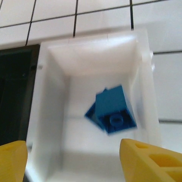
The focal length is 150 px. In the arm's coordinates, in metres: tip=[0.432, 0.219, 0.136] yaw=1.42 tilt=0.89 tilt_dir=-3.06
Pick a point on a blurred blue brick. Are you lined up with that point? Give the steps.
Blurred blue brick: pixel (113, 110)
Going straight down, the gripper lands at: (97, 151)
Gap right in the image ≈ 0.028 m
Gap up in the image ≈ 0.039 m
Image right, in the arm's axes = (cos(yaw), sin(yaw)) = (cos(1.42), sin(1.42)) = (0.150, 0.989)
Image up, in the arm's axes = (-sin(yaw), cos(yaw)) = (-0.989, 0.150)
Move = gap right × image right + gap up × image up = 0.028 × (0.150, 0.989) + 0.039 × (-0.989, 0.150) = (-0.034, 0.034) m
New position = tip + move = (0.432, 0.219) + (-0.034, 0.034) = (0.398, 0.253) m
Length of the move = √((-0.034)² + 0.034²) = 0.048 m
Lined up (within 0.02 m)? 0.048 ≥ 0.02, so no
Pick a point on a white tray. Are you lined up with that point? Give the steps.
White tray: pixel (51, 114)
Going straight down, the gripper lands at: (97, 151)
Gap right in the image ≈ -0.046 m
Gap up in the image ≈ 0.043 m
Image right, in the arm's axes = (cos(yaw), sin(yaw)) = (cos(1.42), sin(1.42)) = (0.150, 0.989)
Image up, in the arm's axes = (-sin(yaw), cos(yaw)) = (-0.989, 0.150)
Move = gap right × image right + gap up × image up = -0.046 × (0.150, 0.989) + 0.043 × (-0.989, 0.150) = (-0.049, -0.039) m
New position = tip + move = (0.432, 0.219) + (-0.049, -0.039) = (0.383, 0.180) m
Length of the move = √((-0.049)² + (-0.039)²) = 0.063 m
Lined up (within 0.02 m)? 0.063 ≥ 0.02, so no
